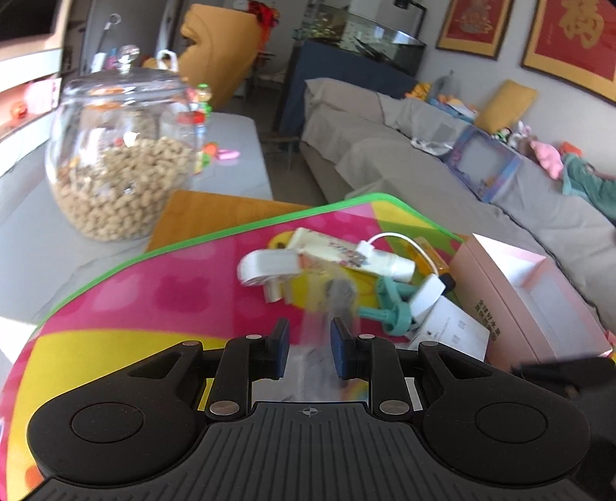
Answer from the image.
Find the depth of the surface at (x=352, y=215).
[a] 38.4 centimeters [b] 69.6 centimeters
a
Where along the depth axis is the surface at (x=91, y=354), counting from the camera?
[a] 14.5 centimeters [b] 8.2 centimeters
a
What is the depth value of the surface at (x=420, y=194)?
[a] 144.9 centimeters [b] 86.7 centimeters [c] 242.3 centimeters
b
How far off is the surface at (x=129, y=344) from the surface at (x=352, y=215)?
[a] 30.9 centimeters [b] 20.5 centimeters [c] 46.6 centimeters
a
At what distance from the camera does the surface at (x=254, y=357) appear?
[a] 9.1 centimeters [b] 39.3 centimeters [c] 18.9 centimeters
a
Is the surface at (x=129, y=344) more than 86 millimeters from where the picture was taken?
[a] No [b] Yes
b
